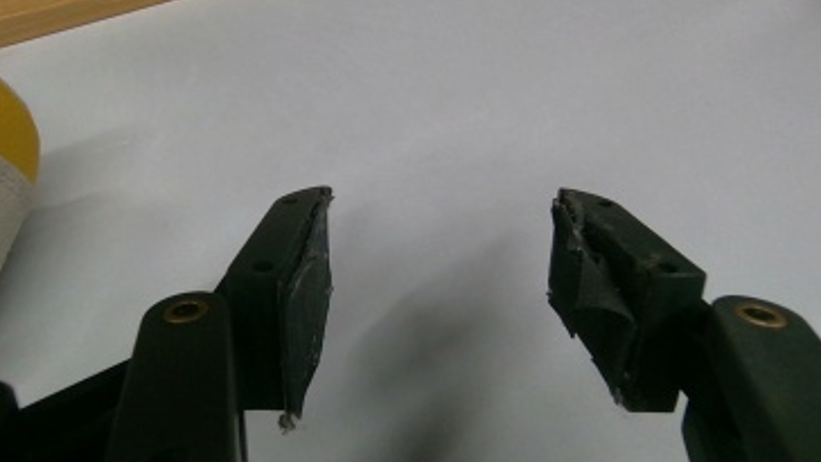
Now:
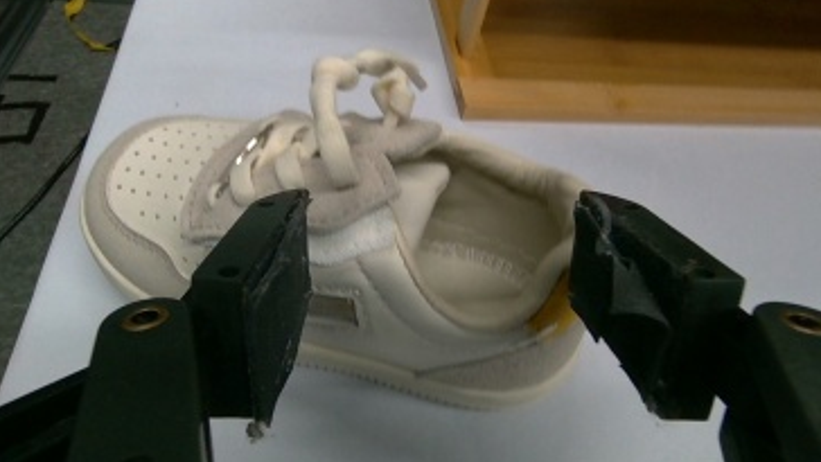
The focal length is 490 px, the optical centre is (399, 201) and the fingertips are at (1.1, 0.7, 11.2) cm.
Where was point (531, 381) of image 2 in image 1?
out of view
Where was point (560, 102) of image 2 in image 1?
[32, 3]
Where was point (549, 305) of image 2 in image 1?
out of view
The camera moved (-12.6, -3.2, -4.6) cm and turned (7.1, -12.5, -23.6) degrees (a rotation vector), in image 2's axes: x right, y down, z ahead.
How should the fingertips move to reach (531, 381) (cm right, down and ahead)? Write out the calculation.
Same point in image 1: out of view, so can't triangulate
Estimated depth ≈ 15.1 cm
Right of the camera = (x - centre x) · depth / focal length = (531 - 399) · 15.1 / 490 = 4.1 cm
Down from the camera = (y - centre y) · depth / focal length = (381 - 201) · 15.1 / 490 = 5.5 cm
Offset = (right, down, depth) - fingertips = (4.1, 5.5, 15.1) - (1.1, 0.7, 11.2) = (3.0, 4.8, 3.9) cm
Between the fingers? no
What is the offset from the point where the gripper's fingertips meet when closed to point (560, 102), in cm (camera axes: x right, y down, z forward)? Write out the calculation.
Same point in image 1: (32, 3)
Lens distortion: small
With the camera's turn undone = (32, 3) rotated by (-7.1, 12.5, 23.6) degrees = (266, -4)
Shift in x = 266 - 560 = -294 px
Pixels from centre = 266 - 399 = -133 px
Depth = (focal length · move right - pixels from centre · move ahead) / shift = (490 · (-12.6) - (-133) · (-4.6)) / (-294) = (-6174 - 611.8) / (-294) = -6785.8 / (-294) = 23.1 cm
Right of the camera = (x - centre x) · depth / focal length = (560 - 399) · 23.1 / 490 = 7.6 cm
Down from the camera = (y - centre y) · depth / focal length = (102 - 201) · 23.1 / 490 = -4.7 cm
Offset = (right, down, depth) - fingertips = (7.6, -4.7, 23.1) - (1.1, 0.7, 11.2) = (6.5, -5.4, 11.9) cm
Between the fingers? no
